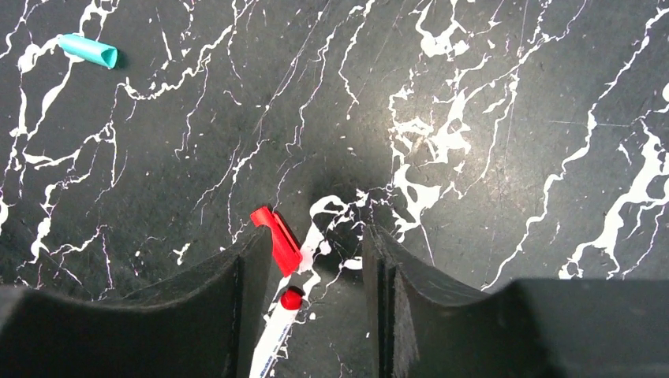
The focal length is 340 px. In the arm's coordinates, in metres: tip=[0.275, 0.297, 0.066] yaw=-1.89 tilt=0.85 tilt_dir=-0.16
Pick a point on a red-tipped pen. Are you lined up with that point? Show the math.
Red-tipped pen: pixel (272, 346)
Where the gripper would land, going straight down: (334, 218)
Error right in the image: about -0.037 m
Error up in the image: about -0.077 m
Image right, in the arm's axes = (cos(yaw), sin(yaw)) = (cos(-1.89), sin(-1.89)) = (-0.314, -0.949)
Image up, in the arm's axes = (-sin(yaw), cos(yaw)) = (0.949, -0.314)
Move = error right * image right + error up * image up = -0.037 * (-0.314, -0.949) + (-0.077) * (0.949, -0.314) = (-0.061, 0.059) m
Goal = tip + move = (0.275, 0.297) + (-0.061, 0.059) = (0.214, 0.356) m
Length of the move = sqrt((-0.061)^2 + 0.059^2) = 0.085 m
Lined up (within 0.02 m)? 0.085 >= 0.02, so no
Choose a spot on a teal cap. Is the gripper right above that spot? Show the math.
Teal cap: pixel (88, 50)
Where the gripper would land, going straight down: (334, 218)
Error right in the image: about -0.145 m
Error up in the image: about 0.101 m
Image right, in the arm's axes = (cos(yaw), sin(yaw)) = (cos(-1.89), sin(-1.89)) = (-0.314, -0.949)
Image up, in the arm's axes = (-sin(yaw), cos(yaw)) = (0.949, -0.314)
Move = error right * image right + error up * image up = -0.145 * (-0.314, -0.949) + 0.101 * (0.949, -0.314) = (0.141, 0.106) m
Goal = tip + move = (0.275, 0.297) + (0.141, 0.106) = (0.416, 0.403) m
Length of the move = sqrt(0.141^2 + 0.106^2) = 0.176 m
Lined up (within 0.02 m)? 0.176 >= 0.02, so no
